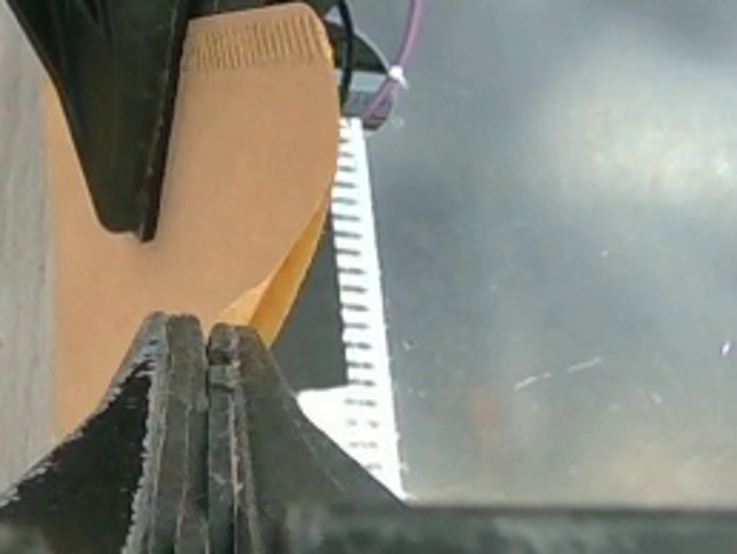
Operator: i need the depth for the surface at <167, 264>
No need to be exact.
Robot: 19 centimeters
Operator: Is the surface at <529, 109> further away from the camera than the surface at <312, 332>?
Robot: yes
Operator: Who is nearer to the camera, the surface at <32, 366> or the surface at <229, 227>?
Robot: the surface at <229, 227>
